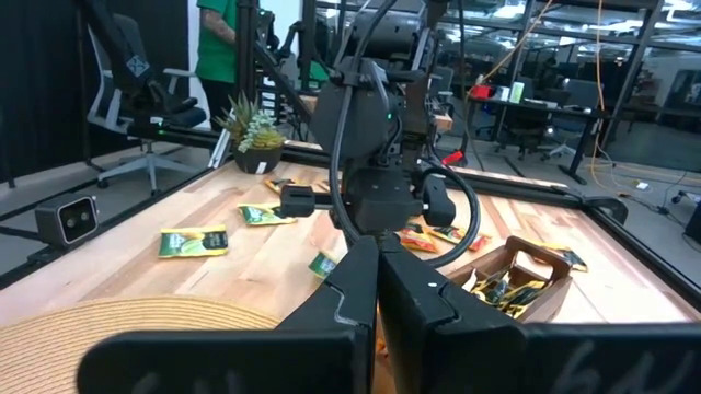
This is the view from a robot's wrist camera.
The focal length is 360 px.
The distance between the lens and the spot at (398, 42) is 326 millimetres.
As the crow flies, the spot at (65, 183) to the spot at (30, 274) is 2680 millimetres.
Between the spot at (275, 192) and the spot at (46, 143), the distance is 2649 millimetres.
Between the spot at (30, 274) and the spot at (556, 123), the greater distance from the camera belongs to the spot at (556, 123).
Seen from the camera, the spot at (153, 324) lies at a depth of 308 millimetres.
